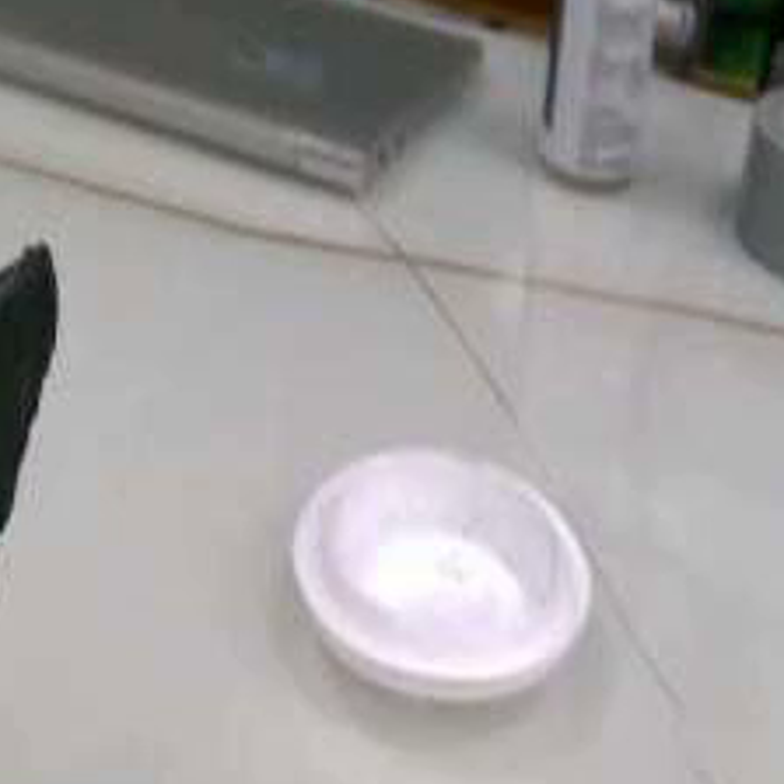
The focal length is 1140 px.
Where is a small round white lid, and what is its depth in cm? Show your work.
Position in the image: (439, 572)
Opposite edges: (295, 575), (589, 575)
Size in the image = 589 - 295 = 294 px
Actual size ≈ 9.2 cm
Depth = focal length * actual size / size in the image = 1140 * 9.2 / 294 = 35.7 cm
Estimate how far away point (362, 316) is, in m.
0.498
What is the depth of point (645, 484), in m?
0.429
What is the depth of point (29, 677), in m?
0.334
